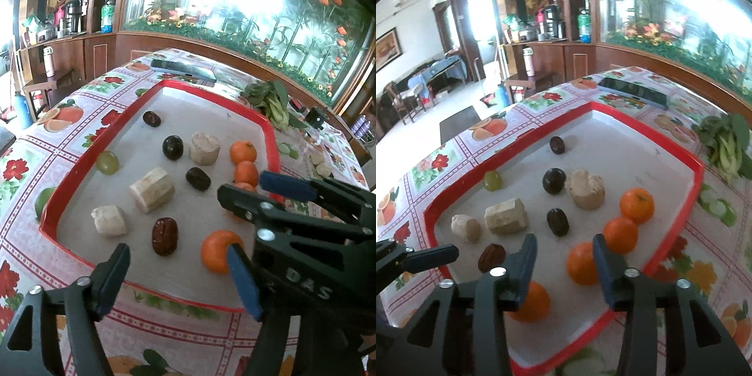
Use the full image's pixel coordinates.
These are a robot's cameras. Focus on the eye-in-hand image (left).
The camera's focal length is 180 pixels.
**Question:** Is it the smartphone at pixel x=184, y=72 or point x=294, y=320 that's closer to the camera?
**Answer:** Point x=294, y=320

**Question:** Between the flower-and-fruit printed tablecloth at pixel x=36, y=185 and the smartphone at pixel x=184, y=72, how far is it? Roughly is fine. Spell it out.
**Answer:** Three hundred eighty-five millimetres

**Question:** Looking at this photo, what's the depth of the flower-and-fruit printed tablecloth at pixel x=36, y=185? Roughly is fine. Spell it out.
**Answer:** One hundred thirty-nine millimetres

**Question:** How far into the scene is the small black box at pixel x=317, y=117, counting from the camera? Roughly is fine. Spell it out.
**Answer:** Four hundred twenty millimetres

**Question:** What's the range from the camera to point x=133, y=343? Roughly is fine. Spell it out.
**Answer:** Ninety-three millimetres

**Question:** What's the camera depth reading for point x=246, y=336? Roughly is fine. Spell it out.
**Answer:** One hundred fifteen millimetres

